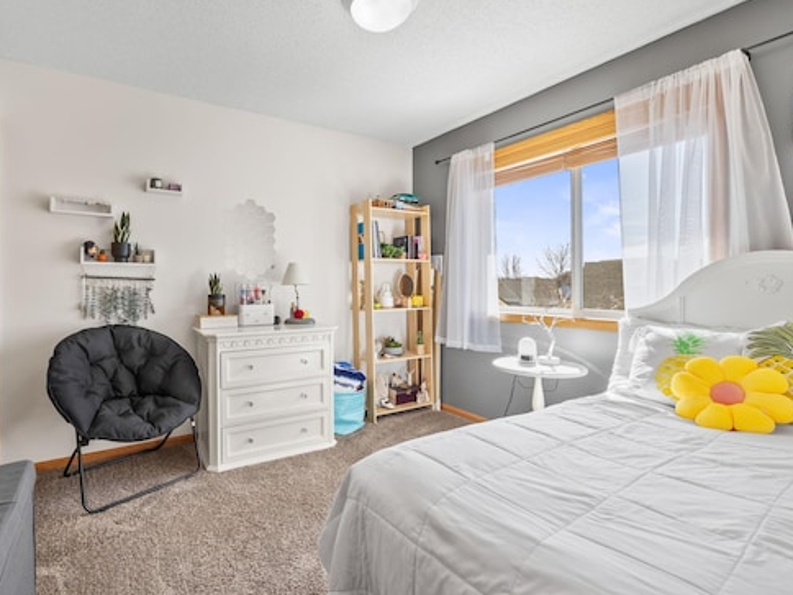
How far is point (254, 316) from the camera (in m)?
3.02
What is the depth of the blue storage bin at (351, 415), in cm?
318.2
